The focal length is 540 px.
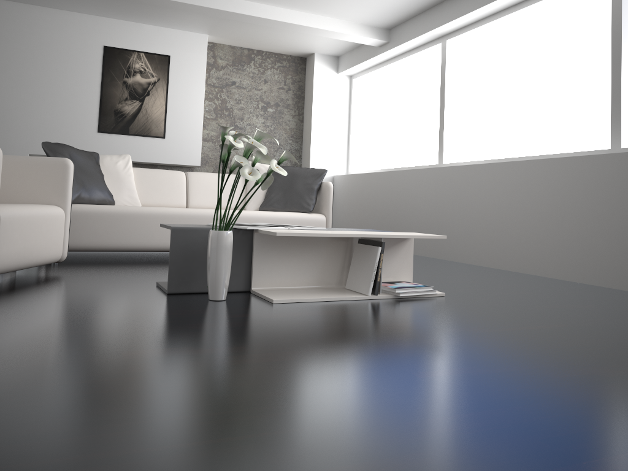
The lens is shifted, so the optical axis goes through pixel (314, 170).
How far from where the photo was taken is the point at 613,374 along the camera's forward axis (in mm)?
1531

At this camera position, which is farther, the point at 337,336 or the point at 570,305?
the point at 570,305

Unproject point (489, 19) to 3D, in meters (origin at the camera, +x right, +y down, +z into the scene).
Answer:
(1.62, -1.40, 4.98)

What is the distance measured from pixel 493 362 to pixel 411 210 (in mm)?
3991

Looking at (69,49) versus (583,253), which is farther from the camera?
(69,49)

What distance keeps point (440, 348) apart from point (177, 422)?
0.95 metres

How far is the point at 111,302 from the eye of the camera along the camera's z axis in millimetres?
2259

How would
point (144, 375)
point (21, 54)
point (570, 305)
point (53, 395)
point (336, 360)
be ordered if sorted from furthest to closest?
point (21, 54) → point (570, 305) → point (336, 360) → point (144, 375) → point (53, 395)

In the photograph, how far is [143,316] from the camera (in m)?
2.02

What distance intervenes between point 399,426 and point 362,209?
5414mm

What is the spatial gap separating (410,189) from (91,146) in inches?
140

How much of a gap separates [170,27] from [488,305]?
5.18 m

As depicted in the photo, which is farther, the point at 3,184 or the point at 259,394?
the point at 3,184

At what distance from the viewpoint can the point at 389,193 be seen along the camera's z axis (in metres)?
5.98

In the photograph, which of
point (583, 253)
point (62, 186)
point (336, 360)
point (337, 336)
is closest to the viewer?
point (336, 360)

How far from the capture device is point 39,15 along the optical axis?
5918 millimetres

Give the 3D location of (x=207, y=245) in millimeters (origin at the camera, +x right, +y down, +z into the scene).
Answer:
(-513, 358, 2602)

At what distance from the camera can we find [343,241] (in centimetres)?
289

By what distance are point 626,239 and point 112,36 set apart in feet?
18.0

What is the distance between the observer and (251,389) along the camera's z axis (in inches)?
50.1

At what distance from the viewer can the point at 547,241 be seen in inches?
155

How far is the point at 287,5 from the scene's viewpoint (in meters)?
5.57

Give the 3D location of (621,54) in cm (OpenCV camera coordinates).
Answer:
(212, -80, 373)
